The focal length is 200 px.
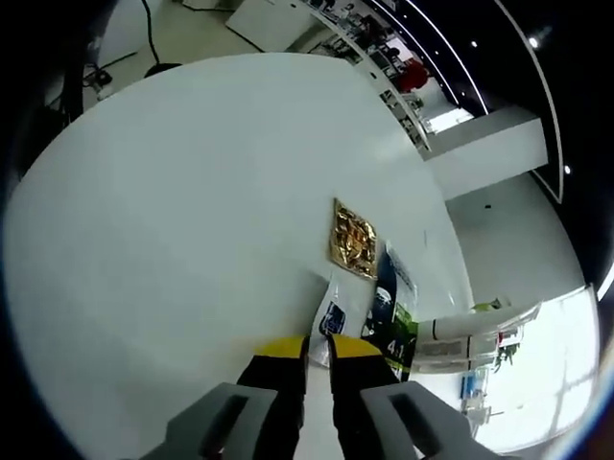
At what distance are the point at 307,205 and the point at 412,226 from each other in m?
0.241

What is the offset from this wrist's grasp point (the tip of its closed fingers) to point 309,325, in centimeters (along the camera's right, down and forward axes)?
(-0.2, 0.3, 0.0)

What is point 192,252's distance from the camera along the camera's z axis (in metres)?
0.085

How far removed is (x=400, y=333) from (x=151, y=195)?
0.804 feet

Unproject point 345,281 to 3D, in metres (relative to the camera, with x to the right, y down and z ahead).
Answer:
(0.024, 0.031, 0.159)

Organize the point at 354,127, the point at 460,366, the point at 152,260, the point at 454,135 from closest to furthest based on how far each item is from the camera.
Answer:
the point at 152,260, the point at 460,366, the point at 354,127, the point at 454,135

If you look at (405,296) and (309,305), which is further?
(405,296)

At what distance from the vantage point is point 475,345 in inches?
6.03

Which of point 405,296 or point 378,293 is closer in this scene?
point 378,293

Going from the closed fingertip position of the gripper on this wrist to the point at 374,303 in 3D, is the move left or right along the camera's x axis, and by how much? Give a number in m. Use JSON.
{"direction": "right", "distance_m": 0.057}

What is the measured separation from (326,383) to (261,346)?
0.058 meters

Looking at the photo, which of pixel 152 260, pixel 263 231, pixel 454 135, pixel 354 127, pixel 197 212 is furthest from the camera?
pixel 454 135

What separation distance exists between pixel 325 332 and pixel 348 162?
7.13 inches

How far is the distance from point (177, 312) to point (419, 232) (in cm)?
38.1

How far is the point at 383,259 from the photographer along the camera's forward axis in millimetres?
210

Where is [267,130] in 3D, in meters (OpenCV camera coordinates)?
(-0.039, -0.090, 0.142)

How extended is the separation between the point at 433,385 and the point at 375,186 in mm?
377

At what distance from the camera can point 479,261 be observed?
2.021 metres

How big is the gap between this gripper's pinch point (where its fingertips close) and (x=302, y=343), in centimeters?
3.2

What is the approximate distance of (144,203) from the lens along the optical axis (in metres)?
0.071

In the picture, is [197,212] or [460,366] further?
[460,366]

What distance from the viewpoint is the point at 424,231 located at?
1.254 feet

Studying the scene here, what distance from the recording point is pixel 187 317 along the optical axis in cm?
7.4

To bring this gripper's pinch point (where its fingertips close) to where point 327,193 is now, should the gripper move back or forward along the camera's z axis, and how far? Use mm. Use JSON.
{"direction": "forward", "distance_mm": 50}

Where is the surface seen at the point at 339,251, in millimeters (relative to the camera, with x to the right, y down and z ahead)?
(18, 7, 161)

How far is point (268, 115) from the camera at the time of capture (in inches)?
5.82

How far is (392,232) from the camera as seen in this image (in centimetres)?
25.1
